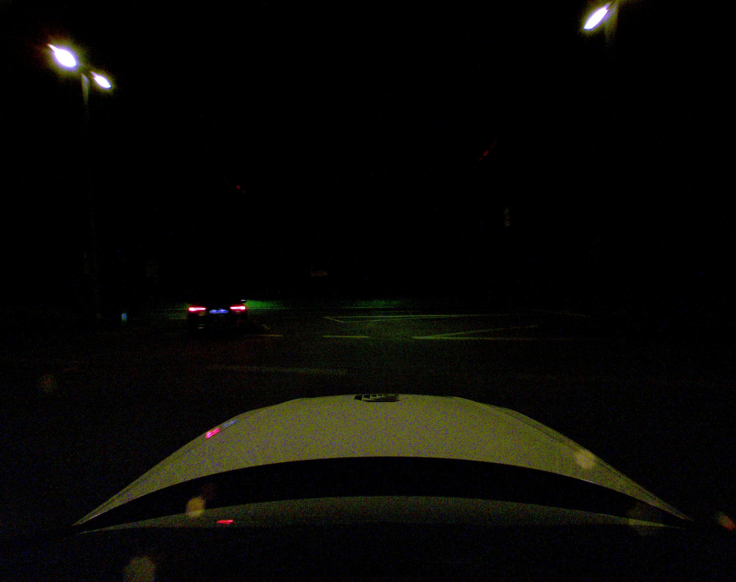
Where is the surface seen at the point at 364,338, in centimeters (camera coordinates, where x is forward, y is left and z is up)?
(853, 26, -151)

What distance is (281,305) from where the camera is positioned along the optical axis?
23.2 meters

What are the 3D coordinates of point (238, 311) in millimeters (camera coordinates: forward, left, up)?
(9093, 4444, -725)

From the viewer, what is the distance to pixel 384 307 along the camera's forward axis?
2225 cm

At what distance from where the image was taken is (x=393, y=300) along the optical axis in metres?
23.2

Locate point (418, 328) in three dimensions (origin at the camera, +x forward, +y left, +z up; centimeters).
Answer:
(1049, -171, -148)

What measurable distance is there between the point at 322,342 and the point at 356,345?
113 centimetres

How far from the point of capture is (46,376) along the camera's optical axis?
206 inches

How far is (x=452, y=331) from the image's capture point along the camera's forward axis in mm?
9695

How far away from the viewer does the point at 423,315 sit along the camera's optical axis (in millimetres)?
15311

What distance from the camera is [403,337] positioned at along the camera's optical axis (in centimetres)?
871

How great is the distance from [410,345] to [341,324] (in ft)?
17.1

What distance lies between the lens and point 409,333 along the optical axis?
9476 mm

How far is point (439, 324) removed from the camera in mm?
11786
